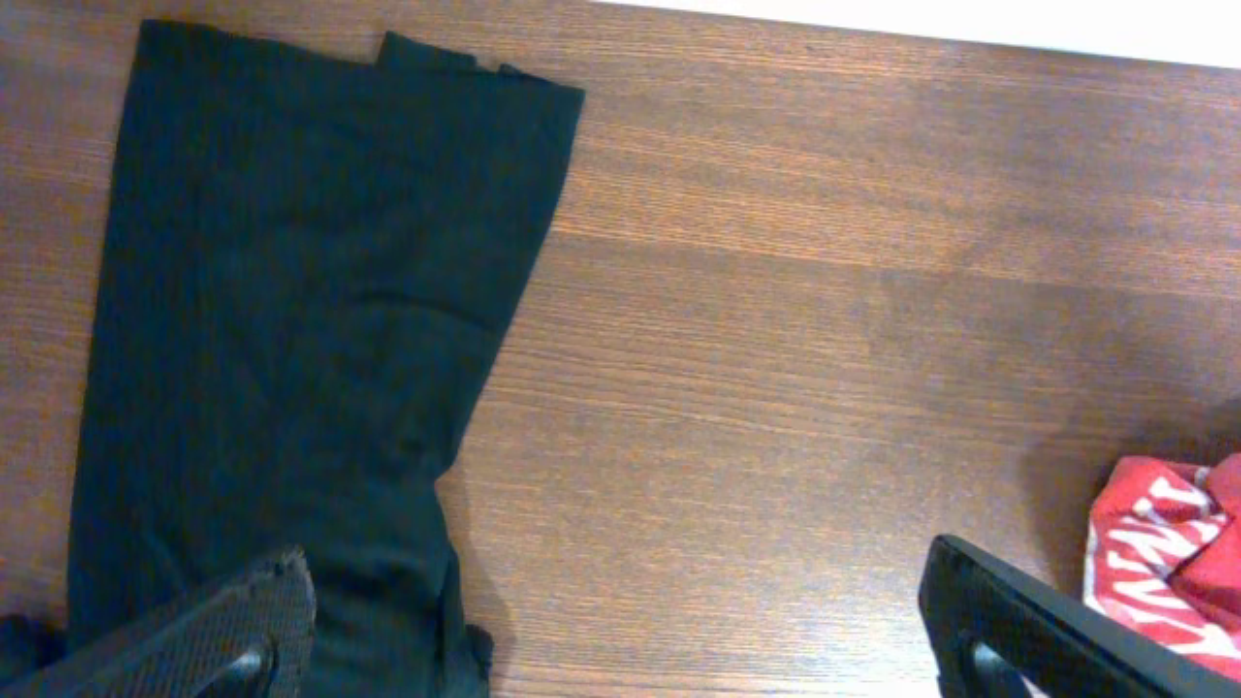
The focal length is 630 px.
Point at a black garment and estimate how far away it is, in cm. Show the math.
Location: (338, 187)
Edges: (96, 324), (481, 386)
Span in the image = √((481 - 96)² + (386 - 324)²) = 390 px
True span ≈ 22.4 cm
Depth = focal length × true span / span in the image = 630 × 22.4 / 390 = 36.2 cm
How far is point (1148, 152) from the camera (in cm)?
38.9
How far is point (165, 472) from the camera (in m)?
0.348
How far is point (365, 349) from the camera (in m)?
0.359
